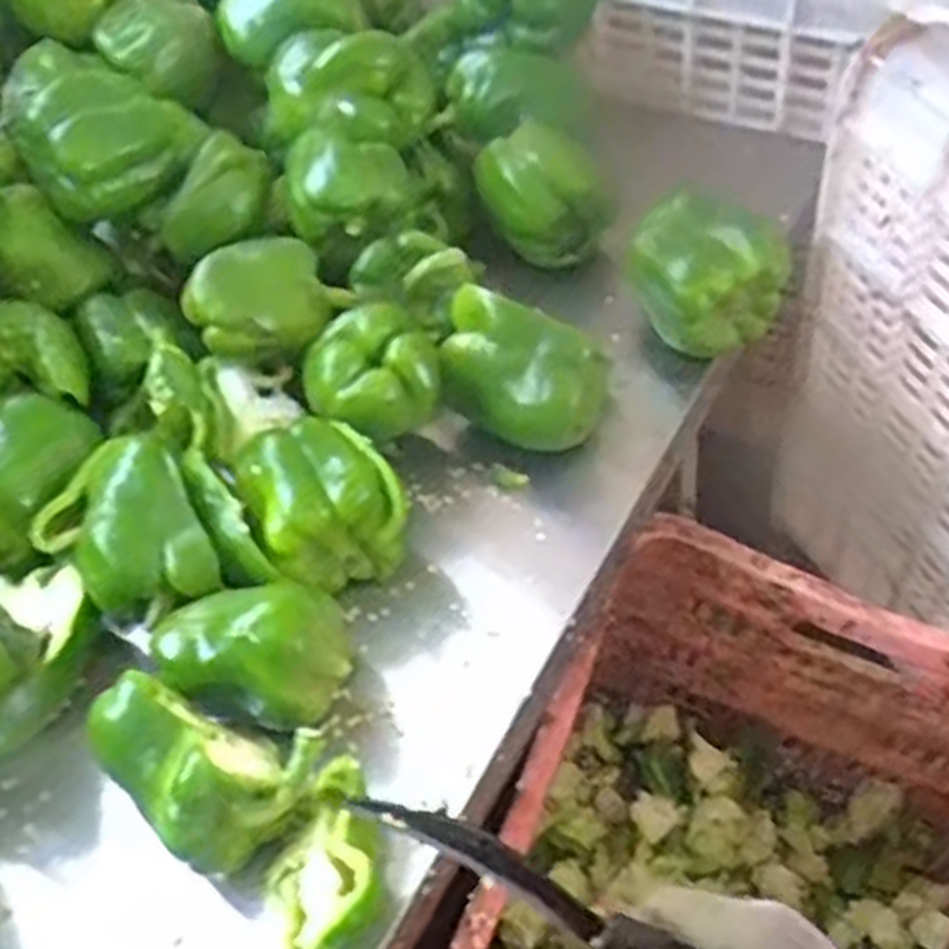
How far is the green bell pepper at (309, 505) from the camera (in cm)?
56.2
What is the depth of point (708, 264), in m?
0.606
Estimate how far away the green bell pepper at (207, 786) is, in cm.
49.4
